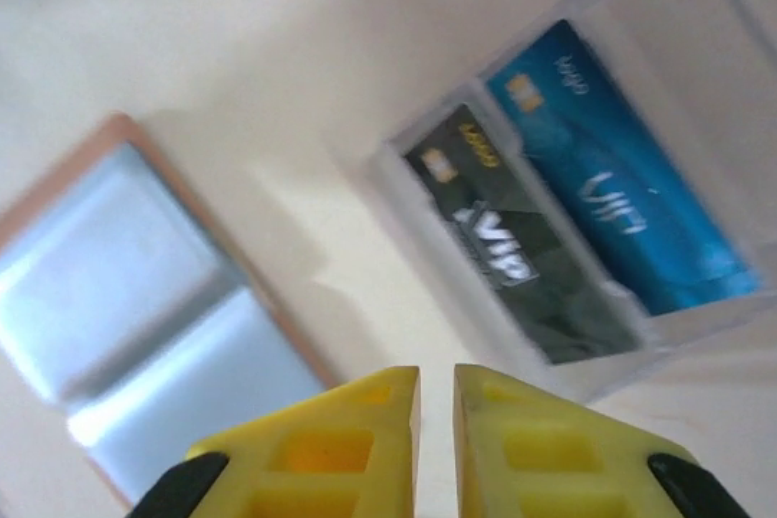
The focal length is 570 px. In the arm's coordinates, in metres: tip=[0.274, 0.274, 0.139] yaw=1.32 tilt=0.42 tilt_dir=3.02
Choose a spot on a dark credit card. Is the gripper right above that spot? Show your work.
Dark credit card: at (512, 243)
Where the gripper would land: (453, 264)
Error right in the picture ≈ 0.018 m
Error up in the picture ≈ 0.013 m
Picture right, in the arm's axes = (cos(yaw), sin(yaw)) = (cos(1.32), sin(1.32)) = (0.248, 0.969)
Picture up, in the arm's axes = (-sin(yaw), cos(yaw)) = (-0.969, 0.248)
Move = error right × picture right + error up × picture up = 0.018 × (0.248, 0.969) + 0.013 × (-0.969, 0.248) = (-0.008, 0.021) m
Goal = tip + move = (0.274, 0.274) + (-0.008, 0.021) = (0.266, 0.295) m
Distance to move = √((-0.008)² + 0.021²) = 0.022 m
Lined up (within 0.02 m)? 0.022 ≥ 0.02, so no
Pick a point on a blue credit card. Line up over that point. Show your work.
Blue credit card: at (619, 185)
Where the gripper would land: (453, 264)
Error right in the picture ≈ 0.049 m
Error up in the picture ≈ 0.032 m
Picture right, in the arm's axes = (cos(yaw), sin(yaw)) = (cos(1.32), sin(1.32)) = (0.248, 0.969)
Picture up, in the arm's axes = (-sin(yaw), cos(yaw)) = (-0.969, 0.248)
Move = error right × picture right + error up × picture up = 0.049 × (0.248, 0.969) + 0.032 × (-0.969, 0.248) = (-0.019, 0.055) m
Goal = tip + move = (0.274, 0.274) + (-0.019, 0.055) = (0.255, 0.329) m
Distance to move = √((-0.019)² + 0.055²) = 0.058 m
Lined up before the move (within 0.02 m)? 0.058 ≥ 0.02, so no
